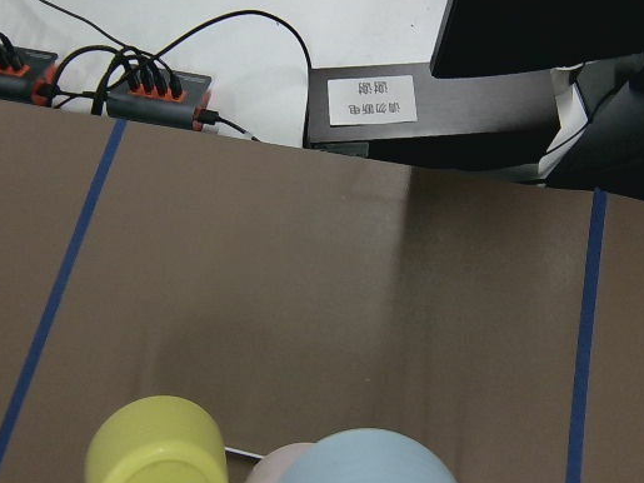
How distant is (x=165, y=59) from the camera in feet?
2.131

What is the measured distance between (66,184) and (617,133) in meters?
0.495

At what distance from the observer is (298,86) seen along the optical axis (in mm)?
627

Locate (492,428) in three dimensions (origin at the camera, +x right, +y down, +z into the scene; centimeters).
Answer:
(12.0, 13.2, 40.2)

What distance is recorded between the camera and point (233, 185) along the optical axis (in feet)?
1.569

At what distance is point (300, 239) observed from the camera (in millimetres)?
458

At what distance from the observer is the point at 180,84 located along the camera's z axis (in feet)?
1.982

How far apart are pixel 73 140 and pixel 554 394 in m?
0.436

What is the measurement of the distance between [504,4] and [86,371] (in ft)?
1.292

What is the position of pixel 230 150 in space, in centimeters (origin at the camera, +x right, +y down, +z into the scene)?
(-7.6, -7.6, 48.9)

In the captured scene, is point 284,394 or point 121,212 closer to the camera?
point 284,394

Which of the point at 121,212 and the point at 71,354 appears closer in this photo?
the point at 71,354

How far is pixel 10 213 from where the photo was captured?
48.1 centimetres

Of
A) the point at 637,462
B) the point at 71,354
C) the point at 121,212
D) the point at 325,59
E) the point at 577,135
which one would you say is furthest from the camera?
the point at 325,59

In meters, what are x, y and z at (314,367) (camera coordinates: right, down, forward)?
(-0.005, 0.092, 0.424)

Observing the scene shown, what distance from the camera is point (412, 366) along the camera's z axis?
0.420 metres

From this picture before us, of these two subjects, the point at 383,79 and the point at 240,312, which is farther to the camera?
the point at 383,79

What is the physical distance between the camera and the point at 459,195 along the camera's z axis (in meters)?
0.463

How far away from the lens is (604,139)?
1.766ft

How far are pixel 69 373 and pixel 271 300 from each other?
0.519 ft

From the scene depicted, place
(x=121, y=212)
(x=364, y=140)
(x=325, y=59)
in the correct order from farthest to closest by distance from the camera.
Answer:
1. (x=325, y=59)
2. (x=364, y=140)
3. (x=121, y=212)

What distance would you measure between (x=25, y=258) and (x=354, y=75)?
32.5cm

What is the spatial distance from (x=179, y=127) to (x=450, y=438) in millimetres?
394
